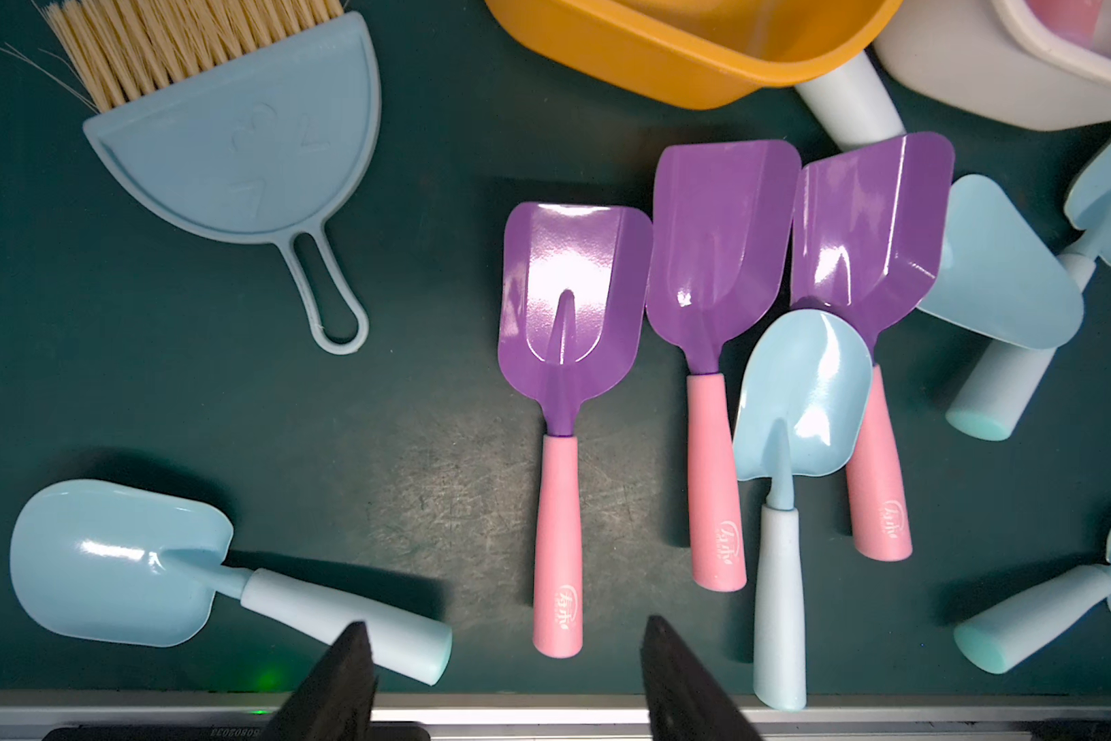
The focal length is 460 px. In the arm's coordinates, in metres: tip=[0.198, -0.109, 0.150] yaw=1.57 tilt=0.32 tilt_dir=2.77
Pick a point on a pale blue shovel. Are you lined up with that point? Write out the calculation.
Pale blue shovel: pixel (801, 391)
Going straight down, the gripper lands at: (475, 415)
Error right in the picture ~ 0.168 m
Error up in the picture ~ 0.009 m
Picture right, in the arm's axes = (cos(yaw), sin(yaw)) = (cos(1.57), sin(1.57)) = (0.001, 1.000)
Picture up, in the arm's axes = (-sin(yaw), cos(yaw)) = (-1.000, 0.001)
Move = error right * picture right + error up * picture up = 0.168 * (0.001, 1.000) + 0.009 * (-1.000, 0.001) = (-0.009, 0.168) m
Goal = tip + move = (0.198, -0.109) + (-0.009, 0.168) = (0.189, 0.059) m
Length of the move = sqrt((-0.009)**2 + 0.168**2) = 0.168 m
Lined up (within 0.02 m)? 0.168 >= 0.02, so no
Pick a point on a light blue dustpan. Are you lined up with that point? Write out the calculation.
Light blue dustpan: pixel (242, 151)
Going straight down, the gripper lands at: (475, 415)
Error right in the picture ~ -0.097 m
Error up in the picture ~ 0.113 m
Picture right, in the arm's axes = (cos(yaw), sin(yaw)) = (cos(1.57), sin(1.57)) = (0.001, 1.000)
Picture up, in the arm's axes = (-sin(yaw), cos(yaw)) = (-1.000, 0.001)
Move = error right * picture right + error up * picture up = -0.097 * (0.001, 1.000) + 0.113 * (-1.000, 0.001) = (-0.113, -0.097) m
Goal = tip + move = (0.198, -0.109) + (-0.113, -0.097) = (0.085, -0.206) m
Length of the move = sqrt((-0.113)**2 + (-0.097)**2) = 0.149 m
Lined up (within 0.02 m)? 0.149 >= 0.02, so no
